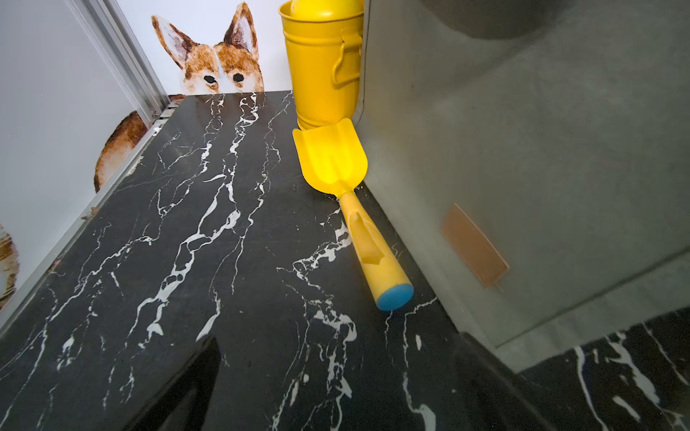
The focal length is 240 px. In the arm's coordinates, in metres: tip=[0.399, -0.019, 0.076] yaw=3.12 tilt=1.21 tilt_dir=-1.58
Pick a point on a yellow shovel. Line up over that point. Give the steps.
Yellow shovel: at (336, 163)
Where the gripper would land: (340, 380)
Gap right in the picture ≈ -0.003 m
Gap up in the picture ≈ 0.171 m
Picture right, in the arm's axes = (cos(yaw), sin(yaw)) = (cos(3.12), sin(3.12)) = (-1.000, 0.022)
Picture up, in the arm's axes = (-sin(yaw), cos(yaw)) = (-0.022, -1.000)
Move = gap right · picture right + gap up · picture up = -0.003 · (-1.000, 0.022) + 0.171 · (-0.022, -1.000) = (-0.001, -0.171) m
Target = tip + move = (0.399, -0.019) + (-0.001, -0.171) = (0.398, -0.190) m
Length of the move = √((-0.001)² + (-0.171)²) = 0.171 m
Lined up already (within 0.02 m)? 0.171 ≥ 0.02, so no
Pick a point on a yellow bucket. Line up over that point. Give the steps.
Yellow bucket: at (321, 67)
Where the gripper would land: (340, 380)
Gap right in the picture ≈ -0.016 m
Gap up in the picture ≈ 0.230 m
Picture right, in the arm's axes = (cos(yaw), sin(yaw)) = (cos(3.12), sin(3.12)) = (-1.000, 0.022)
Picture up, in the arm's axes = (-sin(yaw), cos(yaw)) = (-0.022, -1.000)
Move = gap right · picture right + gap up · picture up = -0.016 · (-1.000, 0.022) + 0.230 · (-0.022, -1.000) = (0.011, -0.230) m
Target = tip + move = (0.399, -0.019) + (0.011, -0.230) = (0.410, -0.249) m
Length of the move = √(0.011² + (-0.230)²) = 0.230 m
Lined up already (within 0.02 m)? 0.230 ≥ 0.02, so no
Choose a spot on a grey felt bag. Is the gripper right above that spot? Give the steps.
Grey felt bag: at (523, 149)
Where the gripper would land: (340, 380)
Gap right in the picture ≈ 0.082 m
Gap up in the picture ≈ 0.062 m
Picture right, in the arm's axes = (cos(yaw), sin(yaw)) = (cos(3.12), sin(3.12)) = (-1.000, 0.022)
Picture up, in the arm's axes = (-sin(yaw), cos(yaw)) = (-0.022, -1.000)
Move = gap right · picture right + gap up · picture up = 0.082 · (-1.000, 0.022) + 0.062 · (-0.022, -1.000) = (-0.083, -0.060) m
Target = tip + move = (0.399, -0.019) + (-0.083, -0.060) = (0.316, -0.079) m
Length of the move = √((-0.083)² + (-0.060)²) = 0.102 m
Lined up (within 0.02 m)? 0.102 ≥ 0.02, so no
